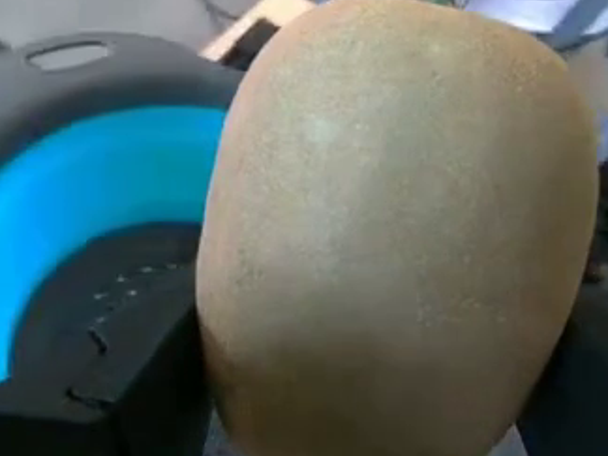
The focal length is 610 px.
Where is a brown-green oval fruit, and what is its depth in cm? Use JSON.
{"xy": [402, 194], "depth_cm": 6.2}
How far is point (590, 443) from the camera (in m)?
0.073
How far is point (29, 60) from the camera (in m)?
0.219
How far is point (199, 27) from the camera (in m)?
2.017
